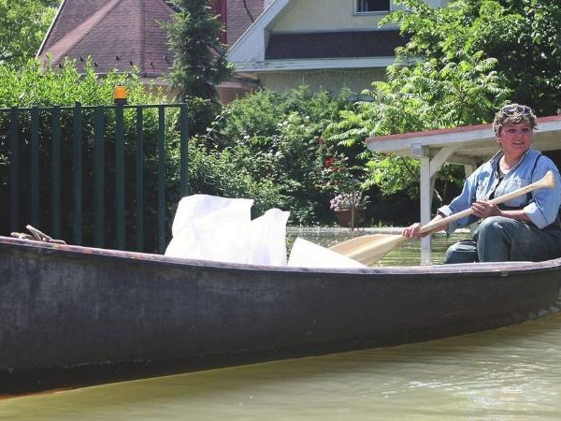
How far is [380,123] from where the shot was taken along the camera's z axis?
22236 millimetres

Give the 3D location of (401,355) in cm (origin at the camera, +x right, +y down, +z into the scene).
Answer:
(73, 87, 755)

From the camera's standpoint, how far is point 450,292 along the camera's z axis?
776 centimetres

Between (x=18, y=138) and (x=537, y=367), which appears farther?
(x=18, y=138)

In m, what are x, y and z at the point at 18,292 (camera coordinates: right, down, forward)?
(-1.21, 0.38, 5.78)

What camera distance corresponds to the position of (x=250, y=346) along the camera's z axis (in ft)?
21.9

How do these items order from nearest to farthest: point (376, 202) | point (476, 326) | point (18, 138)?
point (476, 326) → point (18, 138) → point (376, 202)

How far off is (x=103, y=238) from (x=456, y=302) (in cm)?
514

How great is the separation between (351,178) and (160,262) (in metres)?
19.1

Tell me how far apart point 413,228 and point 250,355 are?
305 cm

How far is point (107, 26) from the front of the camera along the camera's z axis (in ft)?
115

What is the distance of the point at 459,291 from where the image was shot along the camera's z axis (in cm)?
786

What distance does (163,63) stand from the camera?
1289 inches

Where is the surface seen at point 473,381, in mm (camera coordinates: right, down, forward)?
(1024, 905, 6632)

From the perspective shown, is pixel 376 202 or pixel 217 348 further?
pixel 376 202

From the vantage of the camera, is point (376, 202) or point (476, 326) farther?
point (376, 202)

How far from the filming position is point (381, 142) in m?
17.2

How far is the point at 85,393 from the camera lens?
633 cm

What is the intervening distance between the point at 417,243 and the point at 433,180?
8.98 ft

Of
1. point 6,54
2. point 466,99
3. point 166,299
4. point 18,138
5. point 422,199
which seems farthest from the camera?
point 6,54

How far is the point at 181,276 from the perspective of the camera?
247 inches

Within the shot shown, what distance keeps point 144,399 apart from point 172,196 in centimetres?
792

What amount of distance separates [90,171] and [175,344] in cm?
723
